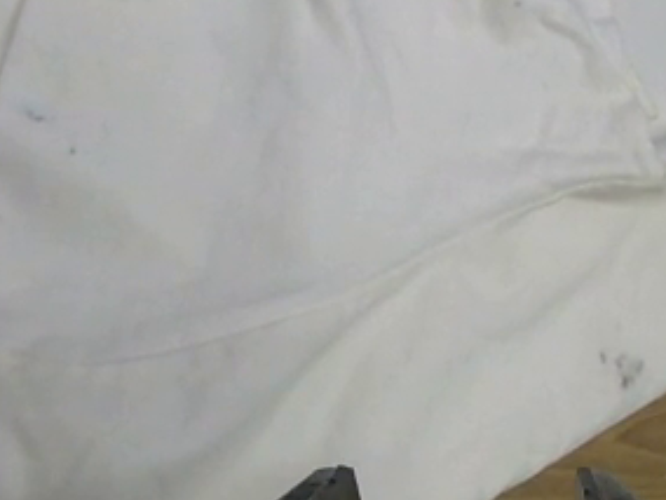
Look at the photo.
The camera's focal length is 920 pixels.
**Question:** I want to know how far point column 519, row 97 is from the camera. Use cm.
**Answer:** 30.2 centimetres

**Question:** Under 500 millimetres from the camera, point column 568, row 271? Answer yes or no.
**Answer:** yes

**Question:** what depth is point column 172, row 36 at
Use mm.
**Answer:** 250 millimetres

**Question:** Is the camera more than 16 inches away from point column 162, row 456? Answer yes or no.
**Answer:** no

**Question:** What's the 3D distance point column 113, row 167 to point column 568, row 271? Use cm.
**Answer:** 15.6 centimetres

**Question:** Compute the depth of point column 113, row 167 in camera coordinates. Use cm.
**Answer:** 24.1 centimetres

